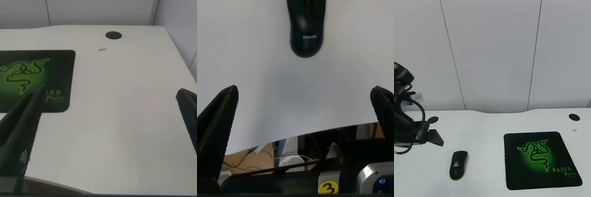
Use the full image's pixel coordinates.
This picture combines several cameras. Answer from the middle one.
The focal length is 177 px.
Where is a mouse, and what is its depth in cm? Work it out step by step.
Location: (306, 27)
Edge pixels: (290, 29), (323, 29)
Size in the image = 323 − 290 = 33 px
Real size ≈ 5.1 cm
Depth = focal length × real size / size in the image = 177 × 5.1 / 33 = 27.4 cm
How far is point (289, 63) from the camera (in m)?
0.317
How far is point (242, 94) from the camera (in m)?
0.330
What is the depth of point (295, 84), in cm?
33.3
